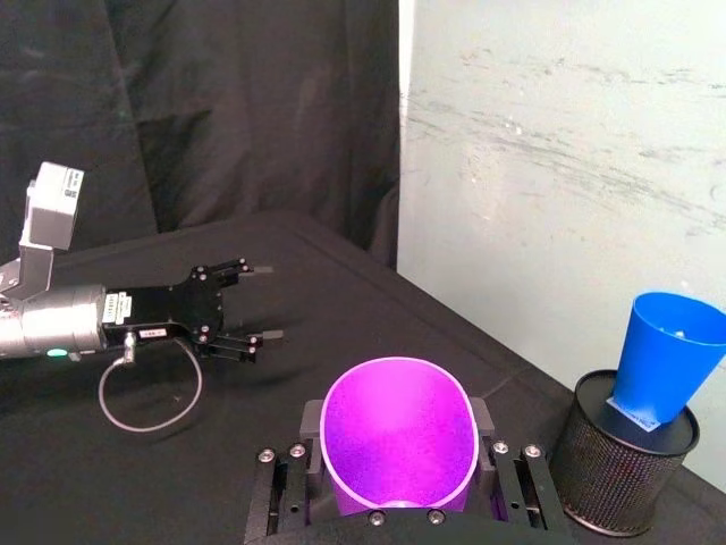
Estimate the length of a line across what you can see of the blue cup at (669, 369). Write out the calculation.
True size ≈ 9.3 cm
Opposite edges: (658, 422), (686, 298)
Size in the image = √((686 - 658)² + (422 - 298)²) = 127 px
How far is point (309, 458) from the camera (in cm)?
14.1
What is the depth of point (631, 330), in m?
0.31
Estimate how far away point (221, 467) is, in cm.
39.1
